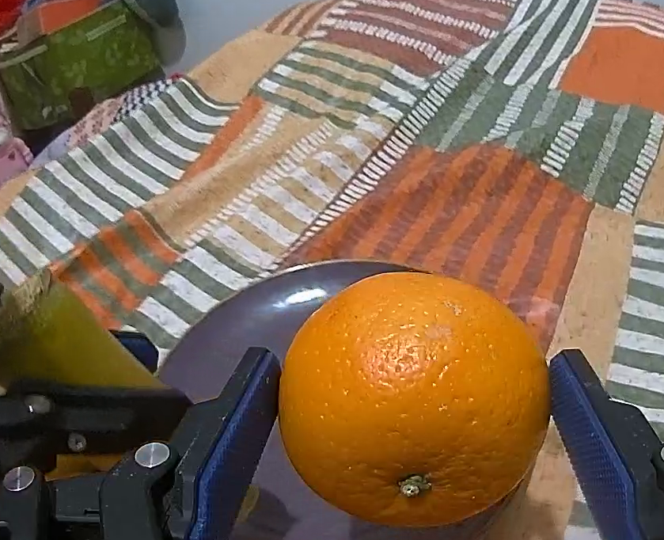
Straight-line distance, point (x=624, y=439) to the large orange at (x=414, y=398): 41 millimetres.
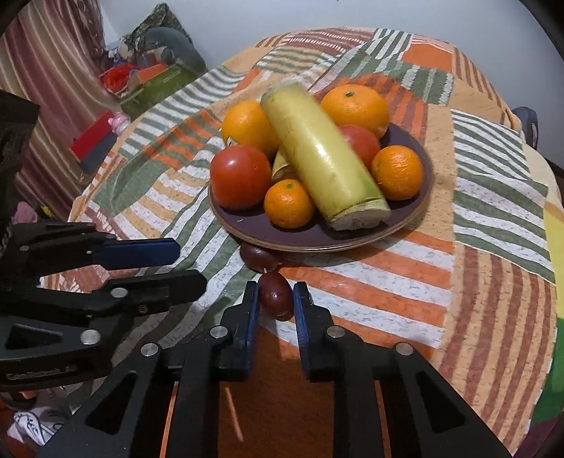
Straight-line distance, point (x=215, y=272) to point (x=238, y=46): 1537 millimetres.
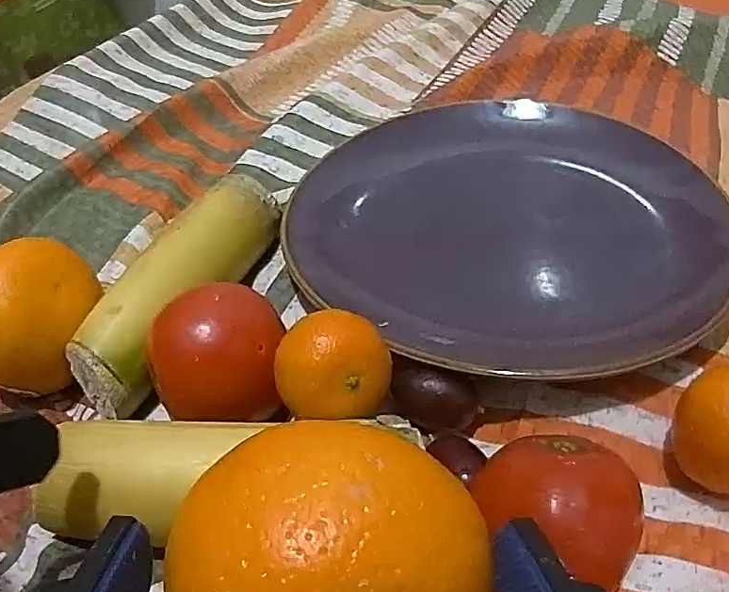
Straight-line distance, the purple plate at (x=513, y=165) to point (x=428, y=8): 272 millimetres.
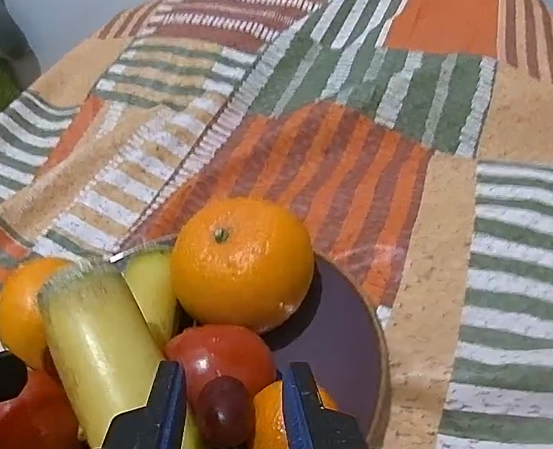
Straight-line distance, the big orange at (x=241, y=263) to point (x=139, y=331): 56 millimetres.
